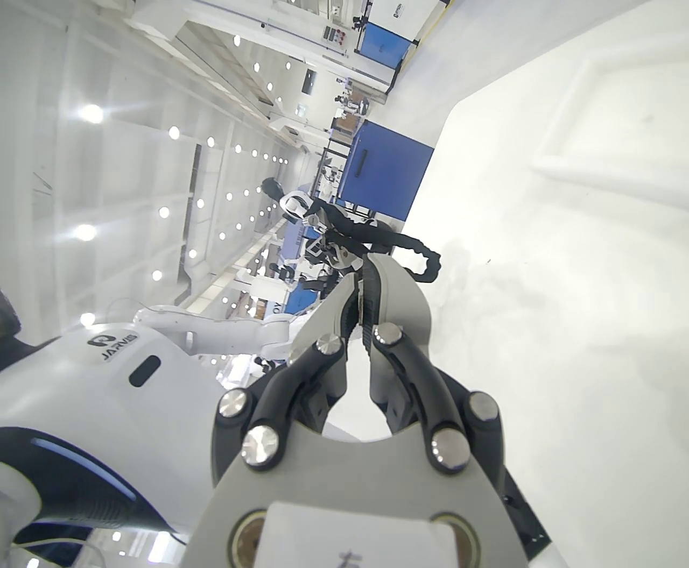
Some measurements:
Of pixel 625,126 and pixel 409,53, nearest the camera position is pixel 625,126.
Of pixel 370,20 and pixel 347,65, nearest the camera position is pixel 370,20.
Of pixel 544,305 and pixel 235,273, nearest the camera position is pixel 544,305.
Looking through the camera, pixel 241,142 is about 6.00m away.
Between pixel 241,142 and pixel 370,20, the distance is 3.60m.
